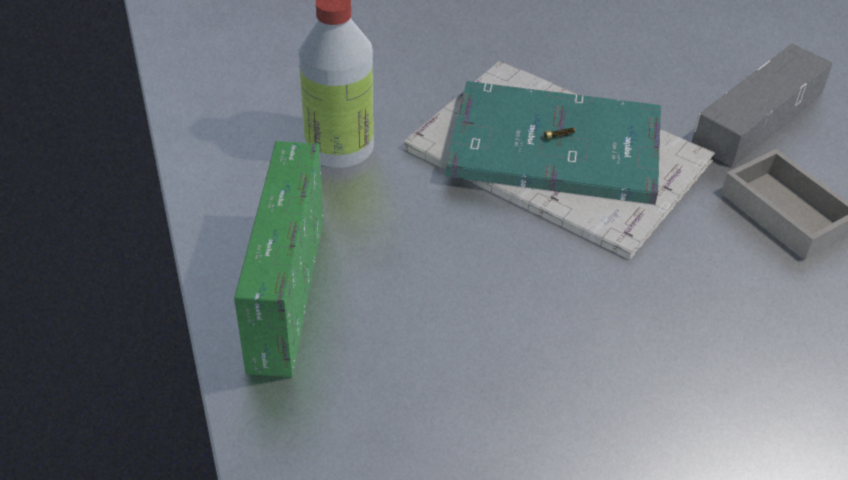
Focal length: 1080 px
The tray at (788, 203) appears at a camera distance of 97 centimeters.
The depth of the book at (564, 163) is 97 centimeters.
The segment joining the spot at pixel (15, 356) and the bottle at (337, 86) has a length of 112 centimeters.
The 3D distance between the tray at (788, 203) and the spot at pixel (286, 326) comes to 48 centimeters.
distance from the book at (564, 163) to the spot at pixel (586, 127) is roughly 6 centimeters
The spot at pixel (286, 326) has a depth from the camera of 78 centimeters.
